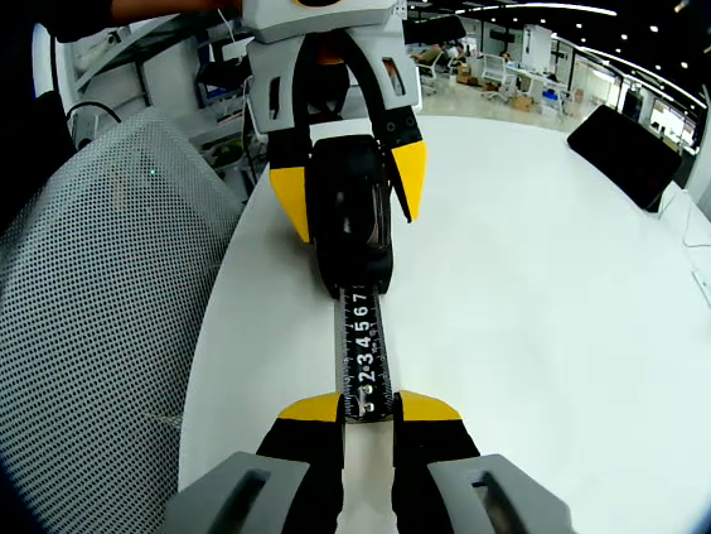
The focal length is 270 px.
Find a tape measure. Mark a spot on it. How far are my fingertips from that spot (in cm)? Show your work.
Where the fingertips would meet: pixel (377, 383), depth ≈ 12.5 cm
Tape measure: pixel (364, 369), depth ≈ 12.8 cm
Ahead = object depth - fingertip depth = 12.8 - 12.5 = 0.3 cm
Right of the fingertips ≈ -0.6 cm
Down from the fingertips ≈ -0.7 cm
Distance = √(ahead² + right² + down²) = √(0.3² + (-0.6)² + (-0.7)²) = 1.0 cm
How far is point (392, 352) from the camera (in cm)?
14.5
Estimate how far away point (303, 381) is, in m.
0.135
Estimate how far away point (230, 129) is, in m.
0.819
